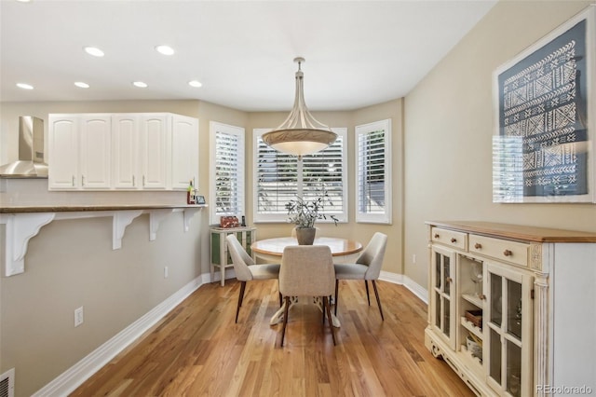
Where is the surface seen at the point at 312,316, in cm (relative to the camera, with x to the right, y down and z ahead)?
(16, 129, 292)

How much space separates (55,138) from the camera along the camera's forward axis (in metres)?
3.75

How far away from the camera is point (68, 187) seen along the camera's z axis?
378 centimetres

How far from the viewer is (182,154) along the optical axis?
3.84 m

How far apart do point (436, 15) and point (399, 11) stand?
33cm

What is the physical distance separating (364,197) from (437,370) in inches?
111

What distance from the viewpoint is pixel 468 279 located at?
6.01 ft

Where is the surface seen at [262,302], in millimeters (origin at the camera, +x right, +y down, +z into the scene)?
(-443, 1284, 3307)

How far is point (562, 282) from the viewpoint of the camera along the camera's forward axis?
119 centimetres

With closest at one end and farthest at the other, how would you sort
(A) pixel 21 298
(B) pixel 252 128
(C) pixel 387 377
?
(A) pixel 21 298, (C) pixel 387 377, (B) pixel 252 128

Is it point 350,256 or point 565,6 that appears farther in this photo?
point 350,256

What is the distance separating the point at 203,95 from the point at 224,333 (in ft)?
10.5

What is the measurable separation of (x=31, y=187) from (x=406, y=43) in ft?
17.8

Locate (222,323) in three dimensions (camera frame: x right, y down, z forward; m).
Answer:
(-0.77, 1.27, 2.72)

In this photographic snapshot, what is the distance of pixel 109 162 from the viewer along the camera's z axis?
3.77 m

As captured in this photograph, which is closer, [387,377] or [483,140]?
[387,377]

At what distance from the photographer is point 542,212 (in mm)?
1646

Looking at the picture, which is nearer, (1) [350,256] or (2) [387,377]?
(2) [387,377]

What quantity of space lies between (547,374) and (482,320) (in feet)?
1.48

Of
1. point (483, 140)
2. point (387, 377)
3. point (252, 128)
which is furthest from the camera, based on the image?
point (252, 128)

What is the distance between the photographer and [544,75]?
1615mm

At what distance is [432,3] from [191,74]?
2.64m

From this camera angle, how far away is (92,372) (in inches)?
75.8
